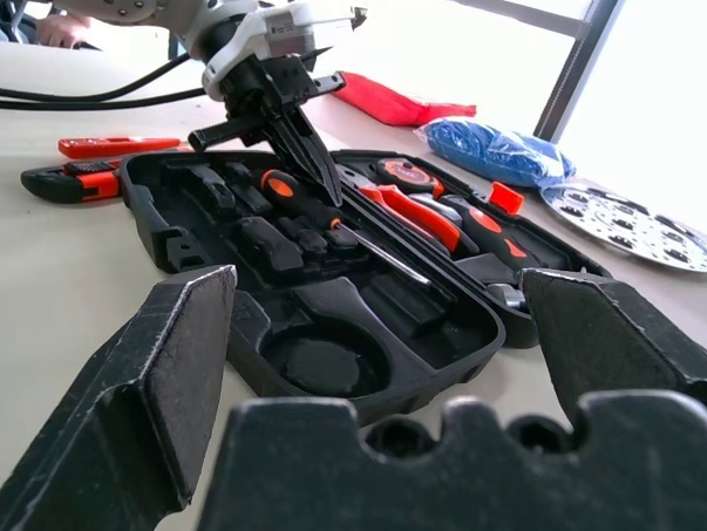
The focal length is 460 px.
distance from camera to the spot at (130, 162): 293 mm
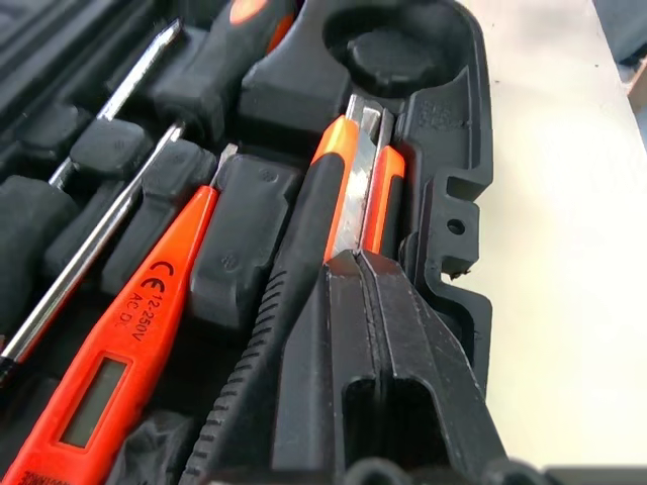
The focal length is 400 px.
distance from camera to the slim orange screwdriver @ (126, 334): 86 mm
